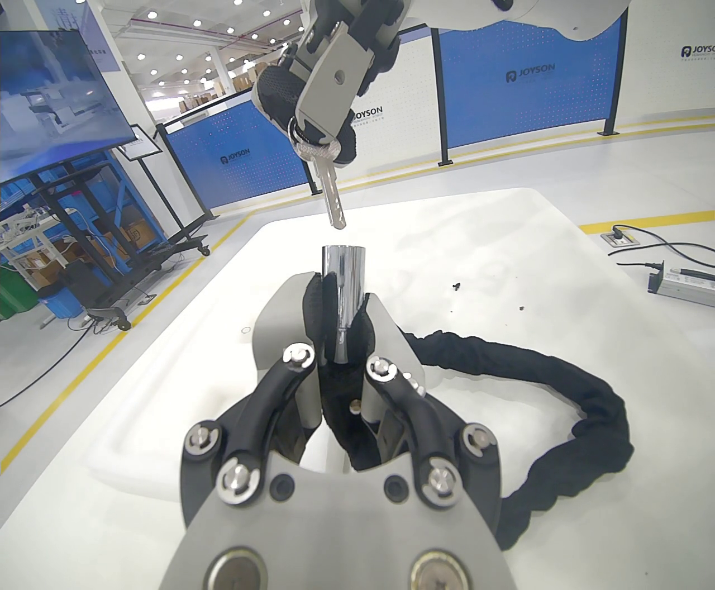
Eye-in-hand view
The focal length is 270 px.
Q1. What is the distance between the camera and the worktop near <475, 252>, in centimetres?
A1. About 37.5 centimetres from the camera.

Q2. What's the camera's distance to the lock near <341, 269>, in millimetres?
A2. Approximately 118 millimetres.

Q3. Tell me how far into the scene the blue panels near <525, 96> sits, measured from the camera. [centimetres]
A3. Looks like 212.0 centimetres.

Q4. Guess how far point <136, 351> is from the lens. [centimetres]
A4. 147.5 centimetres, roughly.

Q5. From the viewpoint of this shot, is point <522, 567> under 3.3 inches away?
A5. No

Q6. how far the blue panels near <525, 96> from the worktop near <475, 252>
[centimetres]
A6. Around 276.6 centimetres, point to point.

